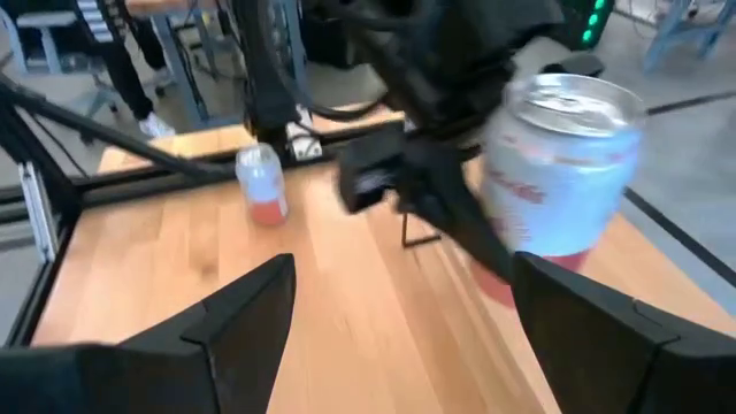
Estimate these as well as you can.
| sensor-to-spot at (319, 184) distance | 68 centimetres |
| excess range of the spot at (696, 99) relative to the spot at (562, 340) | 227 centimetres |
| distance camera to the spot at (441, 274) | 53 centimetres |
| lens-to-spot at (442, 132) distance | 21 centimetres |
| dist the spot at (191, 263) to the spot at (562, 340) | 57 centimetres |
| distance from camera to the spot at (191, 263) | 56 centimetres |
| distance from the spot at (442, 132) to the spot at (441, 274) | 36 centimetres |
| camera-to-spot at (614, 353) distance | 7 centimetres |
